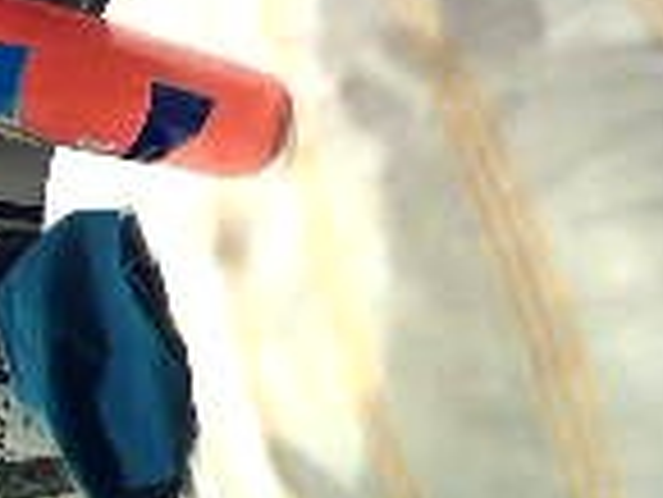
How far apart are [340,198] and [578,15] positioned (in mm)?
100

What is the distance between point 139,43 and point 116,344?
206mm

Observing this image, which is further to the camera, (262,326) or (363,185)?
(262,326)

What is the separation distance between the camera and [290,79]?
147 mm

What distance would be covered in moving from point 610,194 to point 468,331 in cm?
5.5

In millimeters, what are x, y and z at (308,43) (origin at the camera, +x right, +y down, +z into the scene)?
(-13, -92, 140)

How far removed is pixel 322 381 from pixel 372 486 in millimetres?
47

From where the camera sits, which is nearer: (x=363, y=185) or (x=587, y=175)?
(x=587, y=175)

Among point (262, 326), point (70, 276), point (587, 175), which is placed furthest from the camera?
point (70, 276)

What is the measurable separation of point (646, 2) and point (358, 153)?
0.349ft

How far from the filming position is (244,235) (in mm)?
170

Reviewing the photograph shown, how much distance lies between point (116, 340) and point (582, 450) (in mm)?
264

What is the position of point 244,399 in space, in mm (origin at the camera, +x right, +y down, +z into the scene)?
(-46, 79, 177)

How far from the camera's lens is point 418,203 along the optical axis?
107 mm

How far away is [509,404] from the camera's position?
0.292ft

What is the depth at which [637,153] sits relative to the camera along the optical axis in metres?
0.063

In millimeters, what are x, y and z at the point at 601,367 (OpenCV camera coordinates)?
(68, 34, 72)

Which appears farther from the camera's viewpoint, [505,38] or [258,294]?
[258,294]

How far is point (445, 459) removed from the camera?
0.103m

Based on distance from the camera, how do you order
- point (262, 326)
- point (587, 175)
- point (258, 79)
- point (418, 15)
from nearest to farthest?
point (587, 175), point (418, 15), point (258, 79), point (262, 326)

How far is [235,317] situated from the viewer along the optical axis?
17.8cm

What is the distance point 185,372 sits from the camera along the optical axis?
0.214 m

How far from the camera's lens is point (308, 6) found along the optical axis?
141 mm
